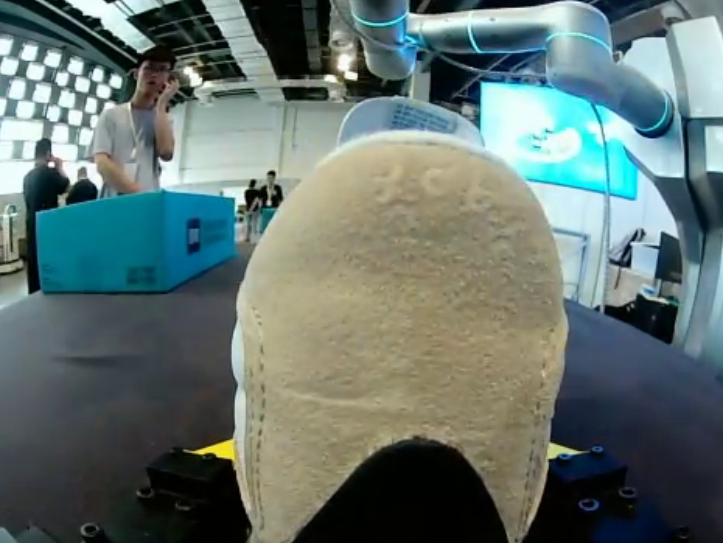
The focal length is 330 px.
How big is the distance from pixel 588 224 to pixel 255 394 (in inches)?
139.26

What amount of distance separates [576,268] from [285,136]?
233.82 inches

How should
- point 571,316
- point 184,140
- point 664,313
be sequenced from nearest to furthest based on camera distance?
point 571,316 < point 664,313 < point 184,140

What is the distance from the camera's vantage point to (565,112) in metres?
1.523

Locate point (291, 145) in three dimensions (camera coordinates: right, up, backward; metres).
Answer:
(-1.498, 2.677, -6.513)

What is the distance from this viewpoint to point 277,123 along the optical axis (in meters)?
6.371

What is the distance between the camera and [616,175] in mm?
1445

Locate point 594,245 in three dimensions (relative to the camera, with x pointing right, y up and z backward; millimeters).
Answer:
(2282, 330, -2659)

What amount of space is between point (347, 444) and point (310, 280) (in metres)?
0.032

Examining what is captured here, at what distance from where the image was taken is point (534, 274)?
6.0 centimetres

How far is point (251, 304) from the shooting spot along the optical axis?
6.5cm

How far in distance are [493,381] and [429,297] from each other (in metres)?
0.020

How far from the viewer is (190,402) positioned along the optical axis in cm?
16.7

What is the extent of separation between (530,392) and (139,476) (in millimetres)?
156

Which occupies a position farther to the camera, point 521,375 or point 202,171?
point 202,171

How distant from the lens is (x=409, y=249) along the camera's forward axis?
61 mm

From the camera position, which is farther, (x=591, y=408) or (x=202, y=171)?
(x=202, y=171)

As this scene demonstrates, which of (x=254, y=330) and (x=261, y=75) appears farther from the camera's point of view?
(x=261, y=75)

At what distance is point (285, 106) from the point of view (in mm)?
6350

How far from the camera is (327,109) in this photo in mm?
6527

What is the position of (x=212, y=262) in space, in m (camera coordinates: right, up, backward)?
(-0.286, 0.024, -0.587)

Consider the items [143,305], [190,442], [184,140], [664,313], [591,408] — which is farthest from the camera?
[184,140]
